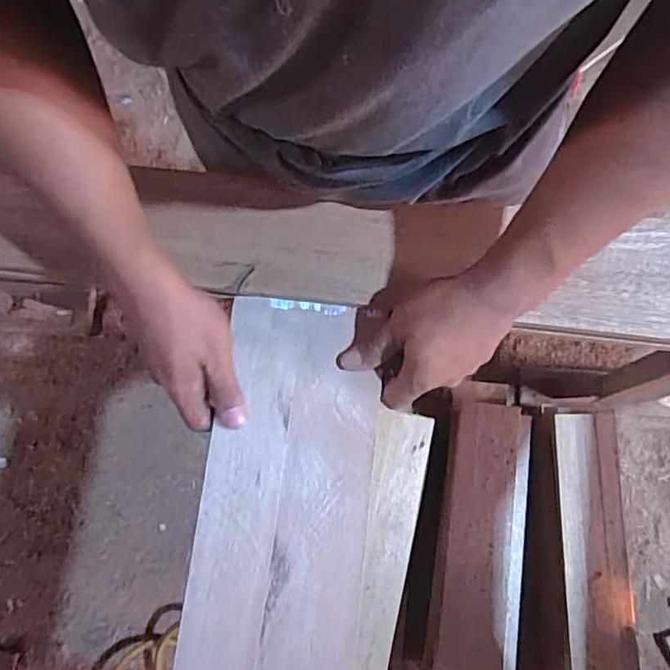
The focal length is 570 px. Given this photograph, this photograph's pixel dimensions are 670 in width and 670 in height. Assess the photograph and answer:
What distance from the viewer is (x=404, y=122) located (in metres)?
0.315

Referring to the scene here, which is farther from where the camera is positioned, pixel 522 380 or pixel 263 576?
pixel 522 380

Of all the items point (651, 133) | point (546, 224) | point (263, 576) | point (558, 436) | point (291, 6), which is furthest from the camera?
point (558, 436)

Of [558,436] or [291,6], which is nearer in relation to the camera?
[291,6]

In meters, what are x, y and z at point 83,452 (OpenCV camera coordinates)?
(-0.547, 0.262, 1.284)

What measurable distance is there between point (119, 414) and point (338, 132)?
44.19 inches

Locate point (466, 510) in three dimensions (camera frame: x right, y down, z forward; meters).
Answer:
(0.244, 0.320, 1.014)

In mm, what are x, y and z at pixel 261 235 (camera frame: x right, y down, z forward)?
(-64, -90, 527)

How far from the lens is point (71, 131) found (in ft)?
1.306

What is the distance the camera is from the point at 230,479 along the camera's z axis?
469 millimetres

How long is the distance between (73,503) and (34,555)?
125 millimetres

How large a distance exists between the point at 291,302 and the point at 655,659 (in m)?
1.052

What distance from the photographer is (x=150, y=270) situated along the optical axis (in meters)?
0.431

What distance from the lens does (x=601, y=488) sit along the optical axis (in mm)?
1001

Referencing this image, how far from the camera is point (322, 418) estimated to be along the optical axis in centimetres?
47.6

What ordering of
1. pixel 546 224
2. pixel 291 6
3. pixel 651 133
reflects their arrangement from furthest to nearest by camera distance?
1. pixel 546 224
2. pixel 651 133
3. pixel 291 6

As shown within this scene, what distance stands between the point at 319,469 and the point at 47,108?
320 mm

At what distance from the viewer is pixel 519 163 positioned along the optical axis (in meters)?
0.439

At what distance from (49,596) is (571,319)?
1.197 m

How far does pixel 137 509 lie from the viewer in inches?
48.78

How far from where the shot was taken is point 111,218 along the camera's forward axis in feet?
1.357

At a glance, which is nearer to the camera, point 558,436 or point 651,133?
point 651,133

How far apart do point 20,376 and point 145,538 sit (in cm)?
47.4
